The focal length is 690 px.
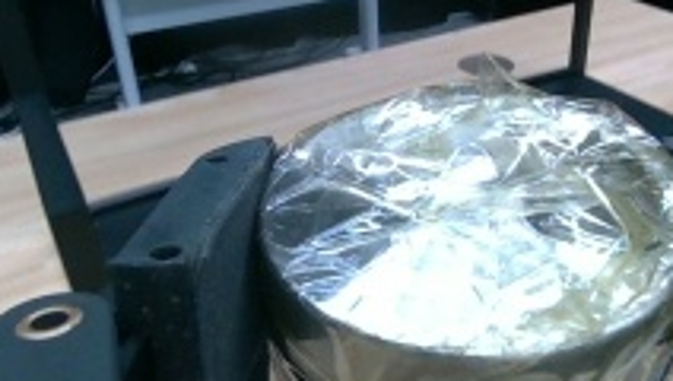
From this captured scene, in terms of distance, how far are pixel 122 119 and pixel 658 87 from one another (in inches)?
13.50

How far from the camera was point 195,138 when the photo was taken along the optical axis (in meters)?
0.415

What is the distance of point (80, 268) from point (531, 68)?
1.093 feet

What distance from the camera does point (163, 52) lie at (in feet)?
6.811

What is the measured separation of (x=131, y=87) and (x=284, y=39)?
44.7cm

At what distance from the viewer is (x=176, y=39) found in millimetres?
2068

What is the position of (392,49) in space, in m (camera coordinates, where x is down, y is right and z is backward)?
(-0.107, 0.042, -0.514)

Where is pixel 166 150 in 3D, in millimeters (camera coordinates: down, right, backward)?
(-23, -96, -403)

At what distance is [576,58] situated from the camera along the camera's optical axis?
430 mm

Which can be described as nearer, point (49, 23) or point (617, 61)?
point (617, 61)

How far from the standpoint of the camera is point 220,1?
5.481 ft

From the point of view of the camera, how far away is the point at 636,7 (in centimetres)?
56.7

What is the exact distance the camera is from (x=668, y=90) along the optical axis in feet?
1.371

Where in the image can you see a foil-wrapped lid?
(484,230)

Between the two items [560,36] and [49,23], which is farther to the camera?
[49,23]

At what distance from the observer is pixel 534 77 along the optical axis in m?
0.424

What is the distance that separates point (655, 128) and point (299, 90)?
8.83 inches
